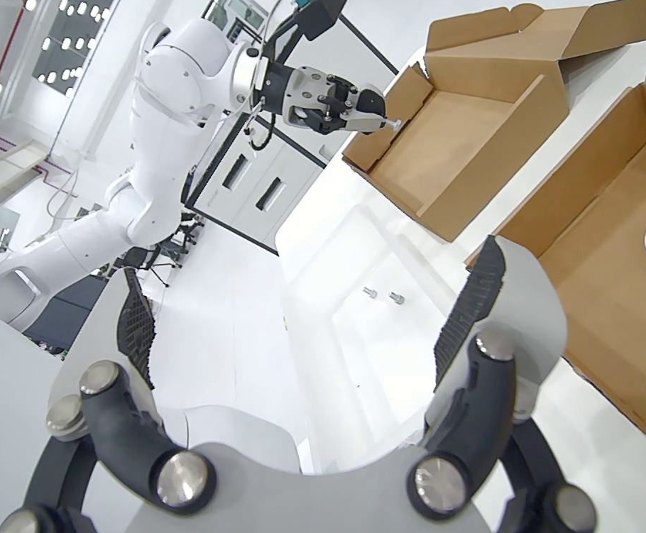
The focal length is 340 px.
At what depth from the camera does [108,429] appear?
65 millimetres

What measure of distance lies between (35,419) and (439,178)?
1.974 feet

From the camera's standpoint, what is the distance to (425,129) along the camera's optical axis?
1.975 ft

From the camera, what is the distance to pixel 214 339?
9.270 ft

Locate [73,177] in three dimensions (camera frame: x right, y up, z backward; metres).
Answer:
(-4.069, 1.417, -5.255)

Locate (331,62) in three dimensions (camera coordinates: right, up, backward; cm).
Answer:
(1.5, 61.2, -98.5)

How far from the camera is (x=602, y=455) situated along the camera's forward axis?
0.245 metres

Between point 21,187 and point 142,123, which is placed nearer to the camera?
point 142,123

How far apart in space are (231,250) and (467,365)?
3510mm

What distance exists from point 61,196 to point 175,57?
6.336 metres

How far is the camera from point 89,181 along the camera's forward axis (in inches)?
211.58

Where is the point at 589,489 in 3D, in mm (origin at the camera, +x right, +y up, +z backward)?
(194, -164, -242)

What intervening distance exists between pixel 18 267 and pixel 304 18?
1.626ft

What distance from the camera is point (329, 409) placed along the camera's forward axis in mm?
405

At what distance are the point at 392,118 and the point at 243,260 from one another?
2.569 m

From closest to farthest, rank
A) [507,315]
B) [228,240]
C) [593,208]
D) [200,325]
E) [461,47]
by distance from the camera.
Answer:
[507,315], [593,208], [461,47], [200,325], [228,240]

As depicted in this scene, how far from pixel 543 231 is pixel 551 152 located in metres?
0.129

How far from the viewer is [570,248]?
0.324 meters

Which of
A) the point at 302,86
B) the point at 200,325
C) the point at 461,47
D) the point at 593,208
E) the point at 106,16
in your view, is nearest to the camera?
the point at 593,208

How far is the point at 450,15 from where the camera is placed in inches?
85.56

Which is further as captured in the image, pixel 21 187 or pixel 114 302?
pixel 21 187

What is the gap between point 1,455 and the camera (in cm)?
32.8
